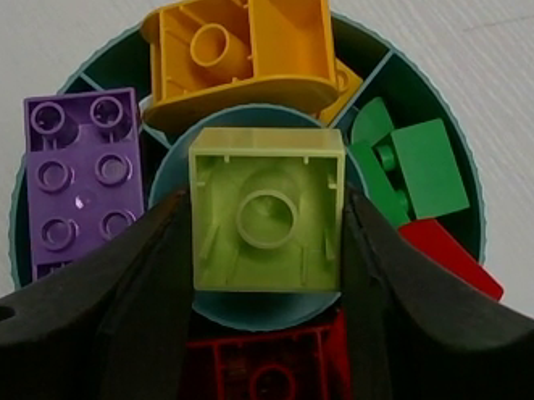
To bring the purple lego @ <81, 171> within the gripper's grasp, should the gripper travel toward the camera image's right side?
Options: no | yes
-> no
If you guide a person facing the camera toward the purple lego @ <81, 171> by clock directions, with 12 straight ahead, is it closer to 9 o'clock or 3 o'clock?
Options: 3 o'clock | 9 o'clock
-> 3 o'clock
